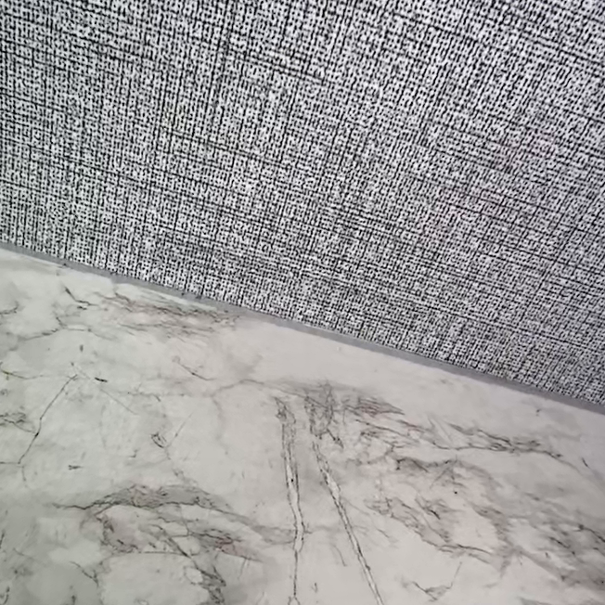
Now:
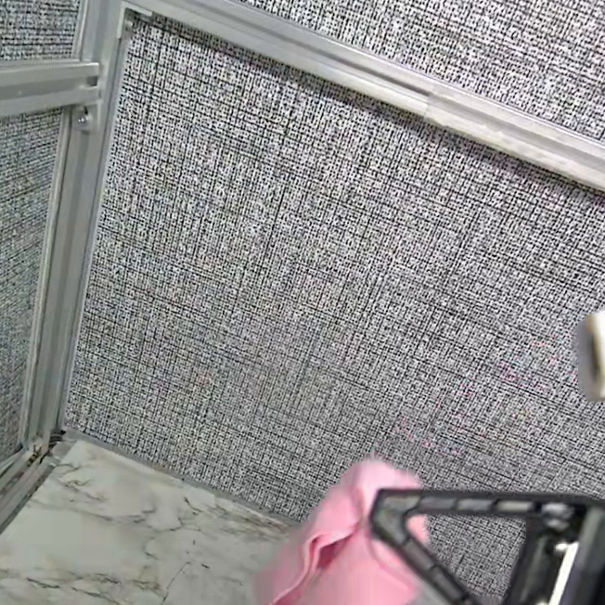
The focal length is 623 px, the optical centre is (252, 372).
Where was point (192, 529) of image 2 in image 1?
[78, 330]
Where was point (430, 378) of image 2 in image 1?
[421, 49]
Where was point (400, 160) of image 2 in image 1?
out of view
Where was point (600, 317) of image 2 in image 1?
moved
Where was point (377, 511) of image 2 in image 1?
moved
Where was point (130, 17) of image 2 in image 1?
out of view
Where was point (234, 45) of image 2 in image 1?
out of view
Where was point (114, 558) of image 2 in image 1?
out of view
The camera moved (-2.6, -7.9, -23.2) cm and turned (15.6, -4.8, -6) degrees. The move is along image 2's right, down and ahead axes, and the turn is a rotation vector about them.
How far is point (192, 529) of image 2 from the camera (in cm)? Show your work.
Match in image 1: (78, 330)
Lens distortion: small, but non-square pixels can throw off triangulation
Estimated depth: about 69.8 cm
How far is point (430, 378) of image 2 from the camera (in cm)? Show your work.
Match in image 1: (421, 49)
Lens distortion: small, but non-square pixels can throw off triangulation
Estimated depth: about 69.4 cm
